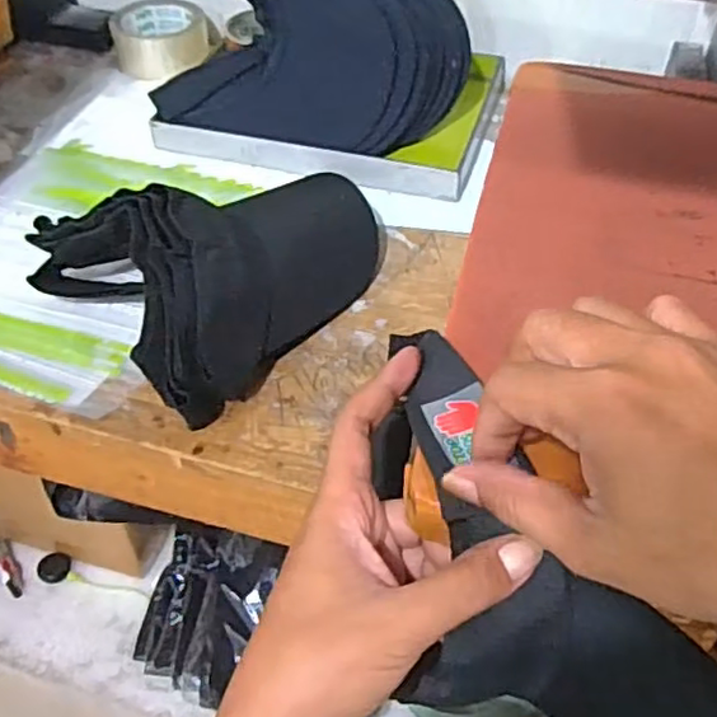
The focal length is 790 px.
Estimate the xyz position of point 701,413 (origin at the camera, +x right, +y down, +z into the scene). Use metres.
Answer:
(0.107, 0.017, 0.245)

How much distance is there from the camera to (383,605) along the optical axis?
0.31 meters

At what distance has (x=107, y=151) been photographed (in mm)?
761

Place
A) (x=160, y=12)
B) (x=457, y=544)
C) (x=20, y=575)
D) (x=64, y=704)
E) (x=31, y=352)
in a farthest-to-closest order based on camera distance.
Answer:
(x=20, y=575)
(x=64, y=704)
(x=160, y=12)
(x=31, y=352)
(x=457, y=544)

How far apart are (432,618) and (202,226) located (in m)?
0.34

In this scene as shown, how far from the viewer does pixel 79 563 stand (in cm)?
122.2

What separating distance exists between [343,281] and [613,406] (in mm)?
392

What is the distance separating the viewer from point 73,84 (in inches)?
33.78

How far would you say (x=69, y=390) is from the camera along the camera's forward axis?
55.5cm

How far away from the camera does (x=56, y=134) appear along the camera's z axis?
0.79 m

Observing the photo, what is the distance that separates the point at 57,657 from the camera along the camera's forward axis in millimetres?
1114

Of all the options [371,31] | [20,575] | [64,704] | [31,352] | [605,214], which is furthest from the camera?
[20,575]

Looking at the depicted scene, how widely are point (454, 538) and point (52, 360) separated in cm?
37.0

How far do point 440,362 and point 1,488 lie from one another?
1045 mm

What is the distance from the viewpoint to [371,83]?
698 mm

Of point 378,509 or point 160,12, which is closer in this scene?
point 378,509

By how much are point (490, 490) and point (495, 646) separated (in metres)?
0.07

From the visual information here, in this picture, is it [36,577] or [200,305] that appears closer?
[200,305]

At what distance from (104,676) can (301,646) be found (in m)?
0.92

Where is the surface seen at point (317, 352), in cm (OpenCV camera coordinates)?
(-3.1, -0.4, 58.7)

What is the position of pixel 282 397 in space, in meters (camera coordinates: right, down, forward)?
(-0.053, 0.027, 0.556)

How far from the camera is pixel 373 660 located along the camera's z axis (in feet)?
0.99
